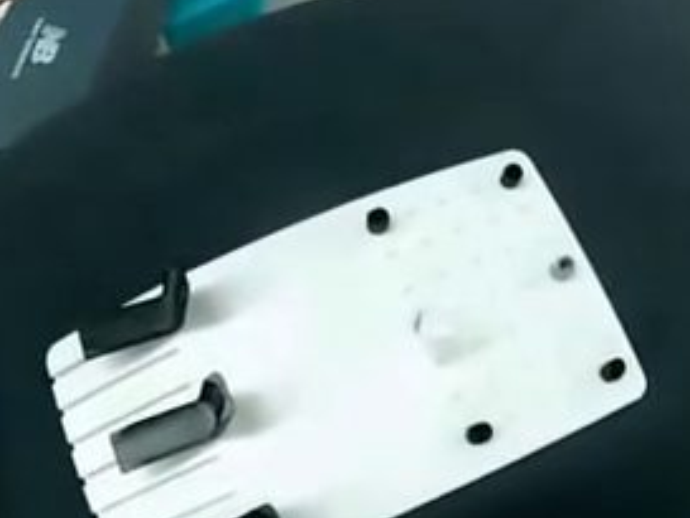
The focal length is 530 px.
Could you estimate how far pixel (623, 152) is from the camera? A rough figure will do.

312mm.

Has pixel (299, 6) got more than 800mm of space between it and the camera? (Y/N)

N

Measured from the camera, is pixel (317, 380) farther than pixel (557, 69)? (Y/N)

N

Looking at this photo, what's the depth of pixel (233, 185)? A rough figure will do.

I'd say 311mm.

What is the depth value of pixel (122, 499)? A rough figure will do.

238mm, roughly.

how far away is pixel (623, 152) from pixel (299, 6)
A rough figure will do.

Looks like 250mm.

